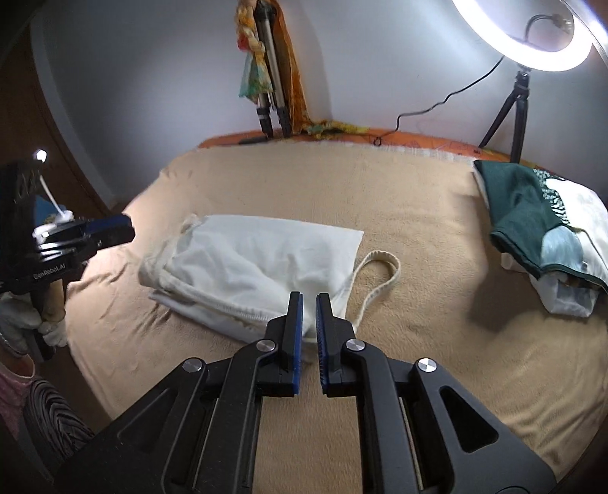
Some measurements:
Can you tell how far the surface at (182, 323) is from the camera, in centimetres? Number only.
22.0
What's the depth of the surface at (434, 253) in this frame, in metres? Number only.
0.224
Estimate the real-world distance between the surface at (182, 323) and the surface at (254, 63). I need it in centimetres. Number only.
44.2
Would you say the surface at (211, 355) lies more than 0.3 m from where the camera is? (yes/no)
no
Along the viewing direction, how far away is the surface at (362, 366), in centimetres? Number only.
6.6
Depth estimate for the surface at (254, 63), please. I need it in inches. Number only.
13.4
